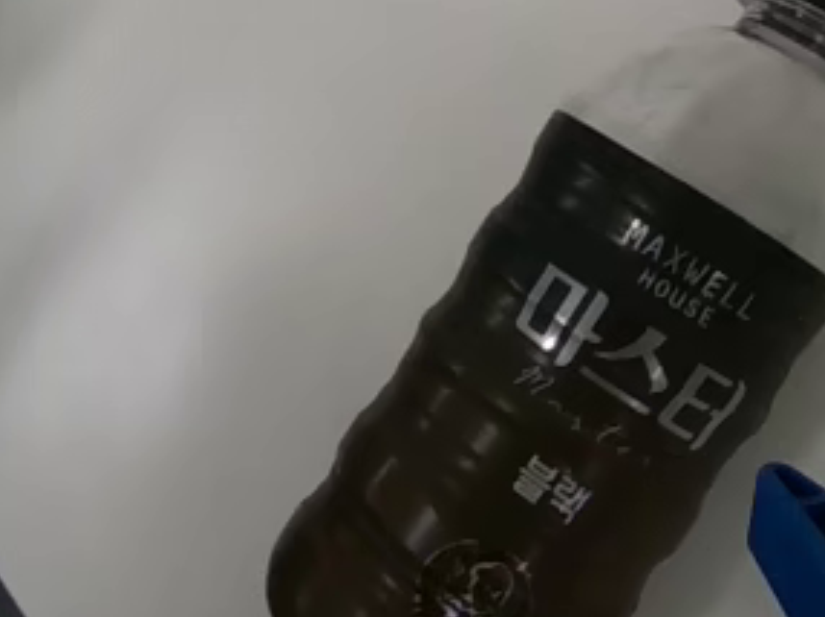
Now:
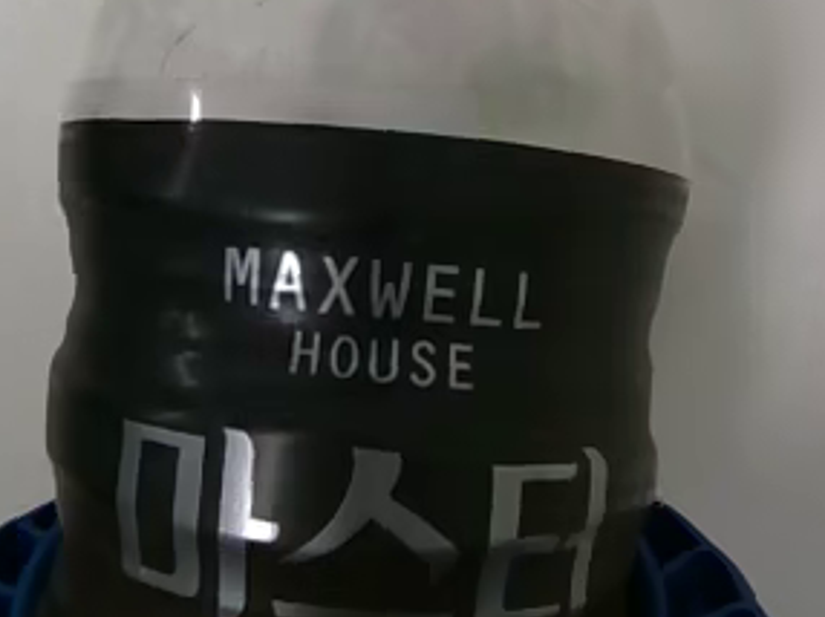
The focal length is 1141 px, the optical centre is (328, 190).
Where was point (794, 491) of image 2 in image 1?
out of view
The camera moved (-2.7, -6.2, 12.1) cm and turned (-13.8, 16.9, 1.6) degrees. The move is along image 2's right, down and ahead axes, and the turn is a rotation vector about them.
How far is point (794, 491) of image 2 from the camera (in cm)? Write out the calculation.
Match in image 1: out of view, so can't triangulate
Depth by eye ≈ 14.4 cm
